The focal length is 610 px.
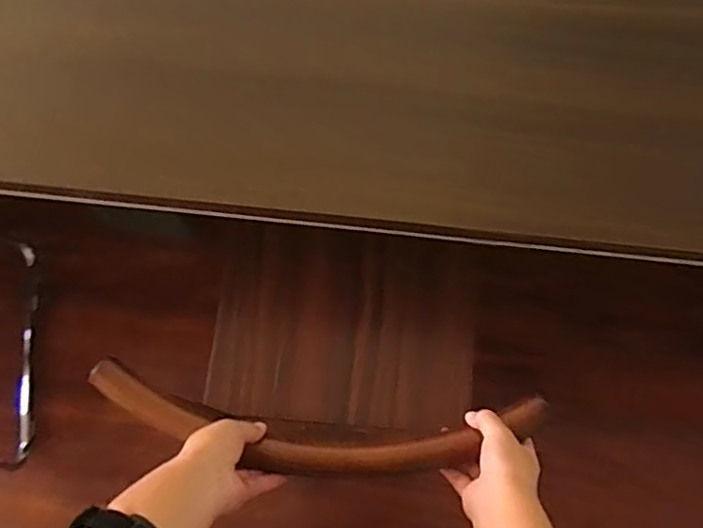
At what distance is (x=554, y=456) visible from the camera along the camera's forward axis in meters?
1.330

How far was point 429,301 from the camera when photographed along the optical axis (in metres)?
0.888

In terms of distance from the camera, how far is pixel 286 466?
556mm

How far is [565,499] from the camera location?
1317 mm

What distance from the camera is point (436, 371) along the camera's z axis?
2.932ft

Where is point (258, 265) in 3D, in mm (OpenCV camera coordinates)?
(-141, 2, 934)

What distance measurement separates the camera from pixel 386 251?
3.207 ft

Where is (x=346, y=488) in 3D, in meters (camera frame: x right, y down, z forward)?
(-0.010, 0.446, 1.218)

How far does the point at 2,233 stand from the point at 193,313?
0.526m

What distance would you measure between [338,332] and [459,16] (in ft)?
1.536

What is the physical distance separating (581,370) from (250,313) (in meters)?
0.761

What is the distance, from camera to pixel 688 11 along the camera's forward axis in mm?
720

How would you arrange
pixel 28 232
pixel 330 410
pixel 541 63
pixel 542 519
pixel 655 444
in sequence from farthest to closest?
pixel 28 232 > pixel 655 444 > pixel 330 410 > pixel 541 63 > pixel 542 519

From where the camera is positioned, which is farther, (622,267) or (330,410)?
(622,267)

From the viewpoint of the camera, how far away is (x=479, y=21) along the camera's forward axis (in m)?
0.783

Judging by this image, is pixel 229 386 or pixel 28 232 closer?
pixel 229 386

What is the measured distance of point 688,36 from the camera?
72.7cm

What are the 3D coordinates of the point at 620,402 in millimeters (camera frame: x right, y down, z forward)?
(564, 289, 1286)

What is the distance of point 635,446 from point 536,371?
245 millimetres

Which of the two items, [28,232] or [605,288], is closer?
[605,288]

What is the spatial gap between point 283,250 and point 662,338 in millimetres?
813

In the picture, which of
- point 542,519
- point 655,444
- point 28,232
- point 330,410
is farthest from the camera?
point 28,232

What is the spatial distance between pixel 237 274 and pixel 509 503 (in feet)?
1.862
